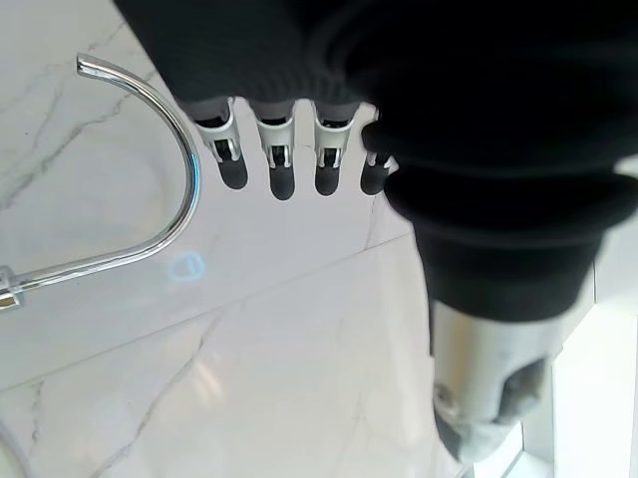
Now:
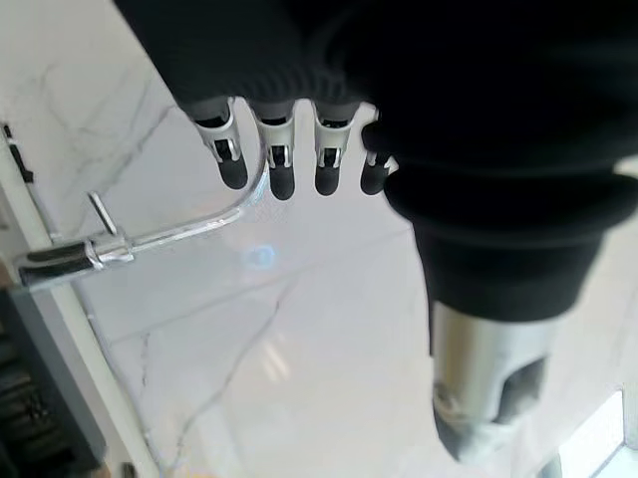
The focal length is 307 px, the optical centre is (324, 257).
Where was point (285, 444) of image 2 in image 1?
out of view
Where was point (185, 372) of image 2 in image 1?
[88, 423]
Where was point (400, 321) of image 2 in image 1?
[332, 350]
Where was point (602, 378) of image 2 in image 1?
hidden
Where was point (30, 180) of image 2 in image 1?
out of view
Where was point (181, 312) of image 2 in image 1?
[86, 354]
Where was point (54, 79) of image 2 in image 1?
out of view
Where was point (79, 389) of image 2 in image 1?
out of view
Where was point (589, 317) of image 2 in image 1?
hidden
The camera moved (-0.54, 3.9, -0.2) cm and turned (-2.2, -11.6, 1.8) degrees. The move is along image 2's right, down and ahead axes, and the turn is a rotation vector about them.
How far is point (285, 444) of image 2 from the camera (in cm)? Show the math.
In image 1: out of view, so can't triangulate
Depth by eye ≈ 60.1 cm
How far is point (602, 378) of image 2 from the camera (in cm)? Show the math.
In image 1: hidden, so can't triangulate
Depth by eye ≈ 99.6 cm
